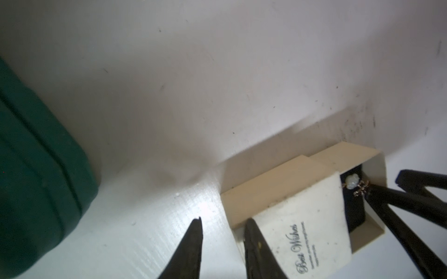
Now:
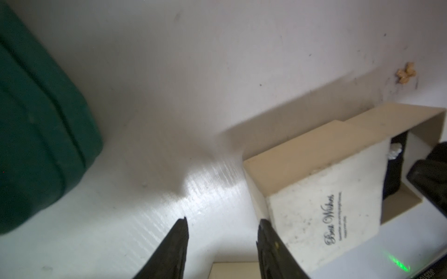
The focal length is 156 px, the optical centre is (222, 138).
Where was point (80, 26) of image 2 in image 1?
[85, 100]
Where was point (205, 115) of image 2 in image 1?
[187, 160]
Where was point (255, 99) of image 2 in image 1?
[229, 145]
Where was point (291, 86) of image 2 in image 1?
[260, 133]
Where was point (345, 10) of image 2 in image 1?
[299, 72]
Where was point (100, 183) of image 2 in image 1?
[94, 223]
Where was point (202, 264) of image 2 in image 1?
out of view
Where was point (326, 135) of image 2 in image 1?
[293, 173]
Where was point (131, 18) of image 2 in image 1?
[125, 91]
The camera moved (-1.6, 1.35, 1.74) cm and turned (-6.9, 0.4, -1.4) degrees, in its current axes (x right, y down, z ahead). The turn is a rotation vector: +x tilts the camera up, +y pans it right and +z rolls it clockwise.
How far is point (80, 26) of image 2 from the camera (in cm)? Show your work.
In image 1: (85, 100)
Lens distortion: small, but non-square pixels can throw off triangulation
Estimated depth ≈ 6.9 cm
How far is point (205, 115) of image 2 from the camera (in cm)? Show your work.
In image 1: (187, 160)
Lens distortion: small
With the camera's turn undone = (187, 160) rotated by (6.9, -0.4, 1.4) degrees = (186, 140)
Parallax in y = 140 - 115 = 25 px
Pixels from centre = 140 - 138 = 2 px
Depth = (focal length · move down - pixels from centre · move ahead) / parallax = (156 · 1.35 - 2 · 1.74) / 25 = (210.6 - 3.48) / 25 = 207.12 / 25 = 8.3 cm
